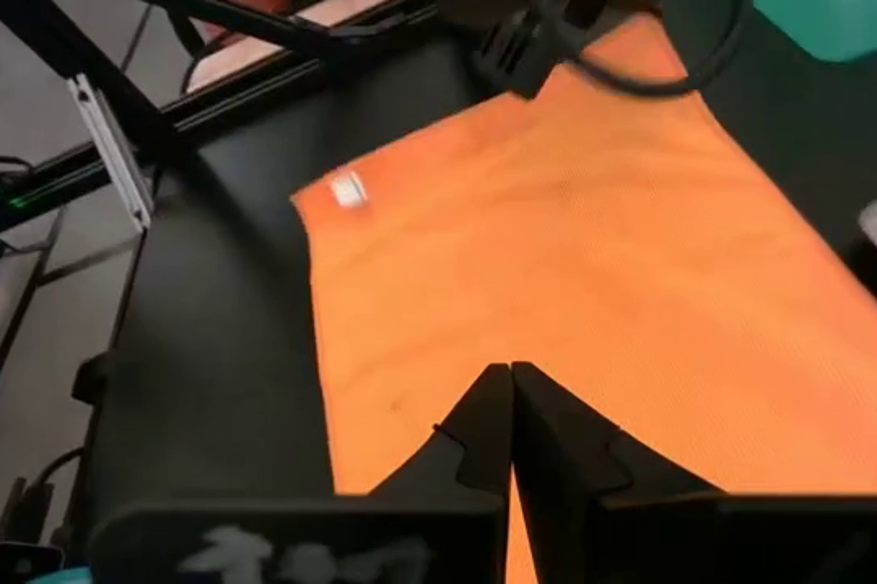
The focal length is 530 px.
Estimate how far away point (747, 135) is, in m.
0.322
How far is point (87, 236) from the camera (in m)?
2.265
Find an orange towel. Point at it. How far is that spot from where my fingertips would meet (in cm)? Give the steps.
Where the fingertips would meet: at (506, 384), depth ≈ 10.9 cm
Orange towel: at (575, 239), depth ≈ 32.2 cm
Ahead = object depth - fingertip depth = 32.2 - 10.9 = 21.3 cm
Right of the fingertips ≈ 6.3 cm
Down from the fingertips ≈ -5.2 cm
Straight-line distance = √(ahead² + right² + down²) = √(21.3² + 6.3² + (-5.2)²) = 22.8 cm
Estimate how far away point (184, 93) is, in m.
0.612
